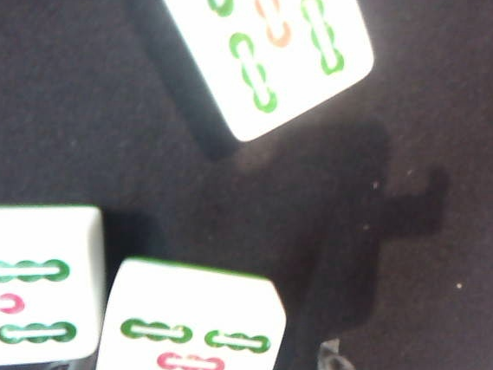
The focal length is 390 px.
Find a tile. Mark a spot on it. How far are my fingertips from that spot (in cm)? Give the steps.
Where the fingertips would meet: pixel (200, 363), depth ≈ 9.5 cm
Tile: pixel (187, 342), depth ≈ 10.2 cm
Ahead = object depth - fingertip depth = 10.2 - 9.5 = 0.7 cm
Right of the fingertips ≈ -0.4 cm
Down from the fingertips ≈ -0.2 cm
Straight-line distance = √(ahead² + right² + down²) = √(0.7² + (-0.4)² + (-0.2)²) = 0.8 cm
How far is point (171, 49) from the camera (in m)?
0.10
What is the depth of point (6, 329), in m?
0.09
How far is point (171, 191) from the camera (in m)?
0.11
